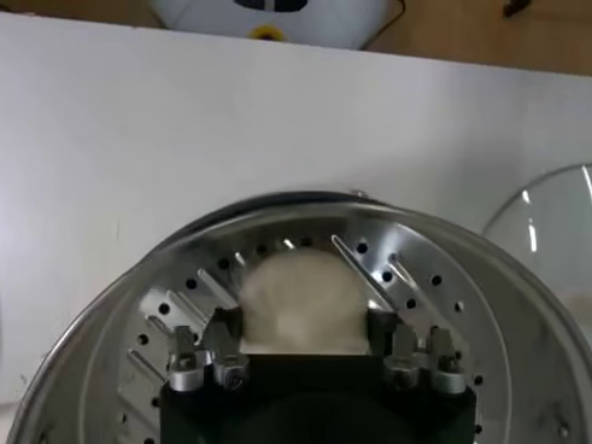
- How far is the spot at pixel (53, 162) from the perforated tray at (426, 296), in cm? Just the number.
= 33.9
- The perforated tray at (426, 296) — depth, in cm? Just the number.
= 25.8
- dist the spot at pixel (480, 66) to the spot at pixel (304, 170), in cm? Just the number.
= 20.8
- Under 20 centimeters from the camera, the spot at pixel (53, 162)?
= No.
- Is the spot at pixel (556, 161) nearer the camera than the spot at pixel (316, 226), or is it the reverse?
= spot at pixel (316, 226)
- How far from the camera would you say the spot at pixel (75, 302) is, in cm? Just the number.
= 37.2
